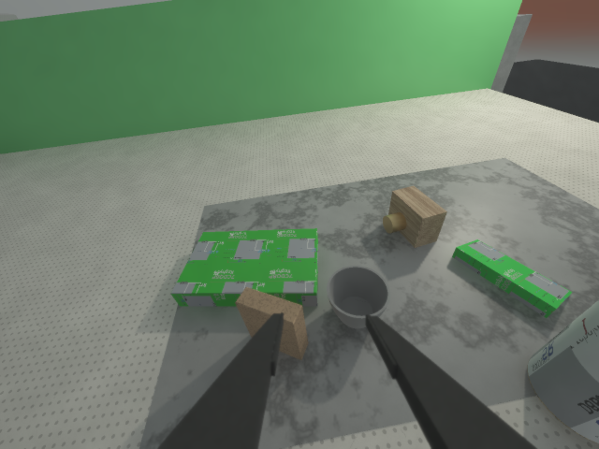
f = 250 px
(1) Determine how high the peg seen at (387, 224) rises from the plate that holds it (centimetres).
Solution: 2.1 cm
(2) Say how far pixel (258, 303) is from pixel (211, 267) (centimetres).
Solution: 12.2 cm
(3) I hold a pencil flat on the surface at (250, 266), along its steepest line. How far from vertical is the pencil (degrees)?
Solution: 90°
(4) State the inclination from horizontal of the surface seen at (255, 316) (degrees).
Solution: 90°
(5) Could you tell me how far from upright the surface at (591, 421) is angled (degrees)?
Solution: 0°
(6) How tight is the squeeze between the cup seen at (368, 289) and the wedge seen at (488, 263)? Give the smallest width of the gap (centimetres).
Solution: 12.2 cm
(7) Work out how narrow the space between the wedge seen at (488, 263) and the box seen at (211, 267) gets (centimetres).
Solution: 17.0 cm
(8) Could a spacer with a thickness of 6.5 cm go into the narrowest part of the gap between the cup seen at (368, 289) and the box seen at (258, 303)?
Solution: No
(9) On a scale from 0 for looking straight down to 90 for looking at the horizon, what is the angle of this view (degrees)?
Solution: 50°
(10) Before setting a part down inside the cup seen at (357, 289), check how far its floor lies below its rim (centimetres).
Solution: 3.9 cm
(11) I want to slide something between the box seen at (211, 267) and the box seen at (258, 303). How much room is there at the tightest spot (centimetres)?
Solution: 2.2 cm
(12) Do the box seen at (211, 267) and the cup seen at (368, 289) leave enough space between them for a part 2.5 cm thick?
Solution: No
